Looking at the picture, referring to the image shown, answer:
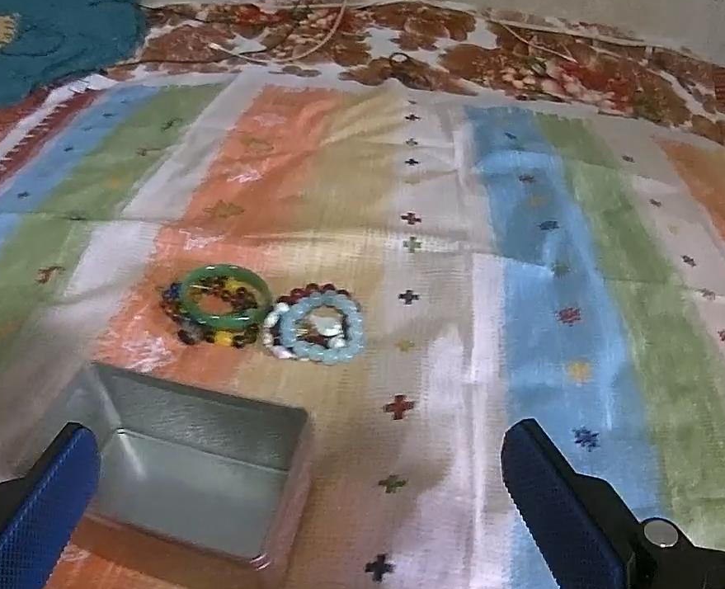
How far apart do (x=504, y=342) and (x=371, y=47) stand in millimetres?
706

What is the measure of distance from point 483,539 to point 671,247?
0.422 meters

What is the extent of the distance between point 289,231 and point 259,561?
0.329 m

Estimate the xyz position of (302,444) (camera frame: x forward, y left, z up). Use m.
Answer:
(0.246, 0.029, -0.075)

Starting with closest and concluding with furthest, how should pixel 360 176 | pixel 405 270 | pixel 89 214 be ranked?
pixel 405 270 → pixel 89 214 → pixel 360 176

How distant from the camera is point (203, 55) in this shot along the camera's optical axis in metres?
0.865

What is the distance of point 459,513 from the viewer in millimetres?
272

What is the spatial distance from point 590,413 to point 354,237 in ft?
0.824

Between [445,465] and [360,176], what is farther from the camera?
[360,176]

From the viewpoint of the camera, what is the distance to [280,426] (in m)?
0.267

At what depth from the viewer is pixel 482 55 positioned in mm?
866

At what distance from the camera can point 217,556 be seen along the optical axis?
0.191 metres

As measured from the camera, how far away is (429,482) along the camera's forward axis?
28.4cm

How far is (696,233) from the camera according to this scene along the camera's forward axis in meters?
0.533

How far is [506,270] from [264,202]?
252 mm

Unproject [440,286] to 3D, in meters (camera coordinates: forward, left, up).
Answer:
(0.423, -0.066, 0.007)

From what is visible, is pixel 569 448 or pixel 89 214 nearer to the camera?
pixel 569 448

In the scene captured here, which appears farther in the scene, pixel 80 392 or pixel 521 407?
pixel 521 407

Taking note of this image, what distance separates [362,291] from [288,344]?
89mm

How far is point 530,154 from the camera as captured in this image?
2.043 ft

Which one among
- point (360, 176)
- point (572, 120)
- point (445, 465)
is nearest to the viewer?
point (445, 465)

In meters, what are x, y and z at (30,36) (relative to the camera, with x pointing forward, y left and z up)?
(0.784, 0.674, 0.543)

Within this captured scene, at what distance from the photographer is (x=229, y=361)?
0.365 m
